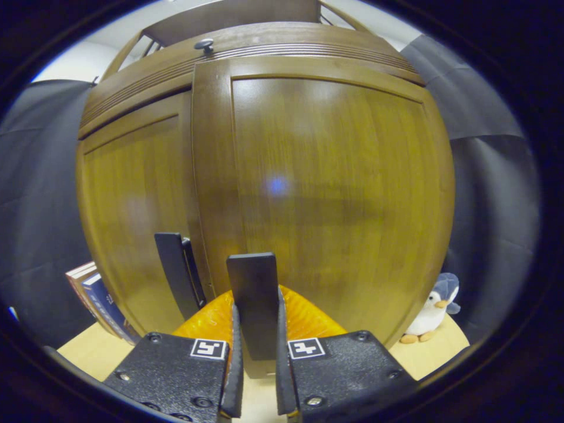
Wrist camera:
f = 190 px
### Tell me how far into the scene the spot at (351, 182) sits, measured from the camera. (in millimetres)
The spot at (351, 182) has a depth from the camera of 158 mm.

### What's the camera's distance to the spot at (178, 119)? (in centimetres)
Relative to the camera, the spot at (178, 119) sits at a depth of 15.8 cm.

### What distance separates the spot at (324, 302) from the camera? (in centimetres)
Seen from the camera, the spot at (324, 302) lies at a depth of 18.3 cm.

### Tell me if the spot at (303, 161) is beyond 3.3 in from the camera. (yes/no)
yes

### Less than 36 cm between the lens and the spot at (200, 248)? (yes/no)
yes

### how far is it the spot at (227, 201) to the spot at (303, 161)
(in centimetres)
distance from the spot at (227, 201) to the spot at (303, 161) is roughly 7.3 cm

